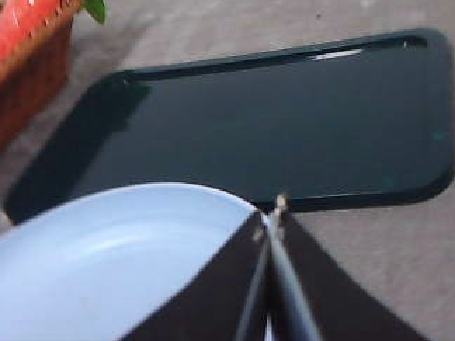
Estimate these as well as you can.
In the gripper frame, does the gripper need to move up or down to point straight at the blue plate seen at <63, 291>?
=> In gripper coordinates, pointing straight at the blue plate seen at <63, 291> requires the gripper to move down.
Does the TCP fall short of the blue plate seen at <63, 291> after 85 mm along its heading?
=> Yes
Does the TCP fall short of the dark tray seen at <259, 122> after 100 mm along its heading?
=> Yes
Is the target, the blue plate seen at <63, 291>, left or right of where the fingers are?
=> Horizontally, the blue plate seen at <63, 291> is offset from the gripper to the left.
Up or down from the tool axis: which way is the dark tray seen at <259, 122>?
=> For pointing at the dark tray seen at <259, 122>, the required vertical shift in the gripper frame is down.
